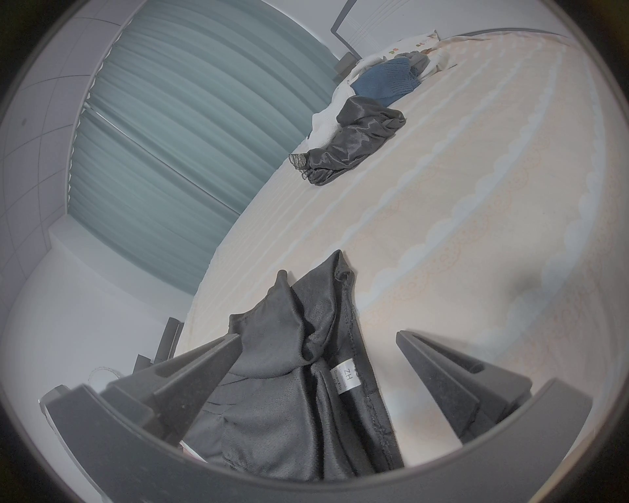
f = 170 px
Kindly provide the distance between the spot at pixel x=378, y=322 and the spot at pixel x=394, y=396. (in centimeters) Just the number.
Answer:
5.0
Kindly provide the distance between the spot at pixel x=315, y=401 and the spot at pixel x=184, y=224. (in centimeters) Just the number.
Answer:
214.7
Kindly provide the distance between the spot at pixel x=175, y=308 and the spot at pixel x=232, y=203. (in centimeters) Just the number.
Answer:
173.3
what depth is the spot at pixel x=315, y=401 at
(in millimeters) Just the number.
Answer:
99
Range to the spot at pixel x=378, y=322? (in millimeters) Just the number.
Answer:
111
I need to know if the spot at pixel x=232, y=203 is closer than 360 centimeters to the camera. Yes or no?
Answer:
Yes
